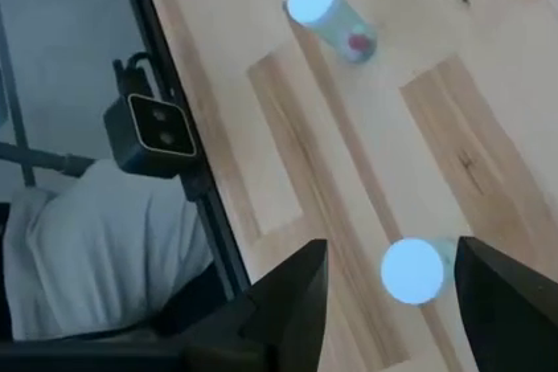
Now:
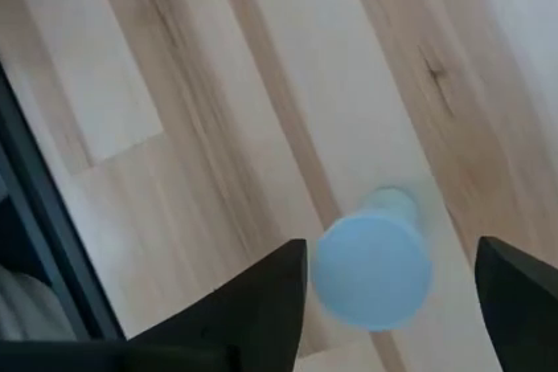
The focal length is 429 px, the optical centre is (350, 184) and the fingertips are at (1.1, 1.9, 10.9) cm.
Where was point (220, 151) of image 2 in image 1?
[336, 224]
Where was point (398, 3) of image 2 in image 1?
[440, 126]
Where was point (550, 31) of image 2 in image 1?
[539, 132]
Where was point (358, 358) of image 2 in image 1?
[431, 367]
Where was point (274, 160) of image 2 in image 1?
[369, 229]
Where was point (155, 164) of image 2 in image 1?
[297, 234]
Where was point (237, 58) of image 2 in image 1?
[345, 167]
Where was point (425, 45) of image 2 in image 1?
[459, 150]
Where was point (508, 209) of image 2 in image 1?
[525, 249]
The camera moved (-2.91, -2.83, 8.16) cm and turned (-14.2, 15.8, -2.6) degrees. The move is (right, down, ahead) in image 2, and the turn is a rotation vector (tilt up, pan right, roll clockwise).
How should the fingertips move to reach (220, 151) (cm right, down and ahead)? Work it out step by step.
Match in image 1: (336, 224)
Lens distortion: small
Corrected for the turn = (336, 224) rotated by (14.2, -15.8, 2.6) degrees = (213, 112)
Shift in y = 112 - 151 = -39 px
Pixels from centre = 112 - 184 = -72 px
Depth = (focal length * move down - pixels from centre * move ahead) / shift = (429 * (-2.83) - (-72) * 8.16) / (-39) = (-1214.07 - (-587.52)) / (-39) = -626.55 / (-39) = 16.1 cm
Right of the camera = (x - centre x) * depth / focal length = (220 - 350) * 16.1 / 429 = -4.9 cm
Down from the camera = (y - centre y) * depth / focal length = (151 - 184) * 16.1 / 429 = -1.2 cm
Offset = (right, down, depth) - fingertips = (-4.9, -1.2, 16.1) - (1.1, 1.9, 10.9) = (-6.0, -3.1, 5.2) cm
Between the fingers? no
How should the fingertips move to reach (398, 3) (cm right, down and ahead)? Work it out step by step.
Match in image 1: (440, 126)
Lens distortion: small
Corrected for the turn = (440, 126) rotated by (14.2, -15.8, 2.6) degrees = (327, 15)
Shift in x = 327 - 398 = -71 px
Pixels from centre = 327 - 350 = -23 px
Depth = (focal length * move right - pixels from centre * move ahead) / shift = (429 * (-2.91) - (-23) * 8.16) / (-71) = (-1248.39 - (-187.68)) / (-71) = -1060.71 / (-71) = 14.9 cm
Right of the camera = (x - centre x) * depth / focal length = (398 - 350) * 14.9 / 429 = 1.7 cm
Down from the camera = (y - centre y) * depth / focal length = (3 - 184) * 14.9 / 429 = -6.3 cm
Offset = (right, down, depth) - fingertips = (1.7, -6.3, 14.9) - (1.1, 1.9, 10.9) = (0.6, -8.2, 4.0) cm
Between the fingers? no
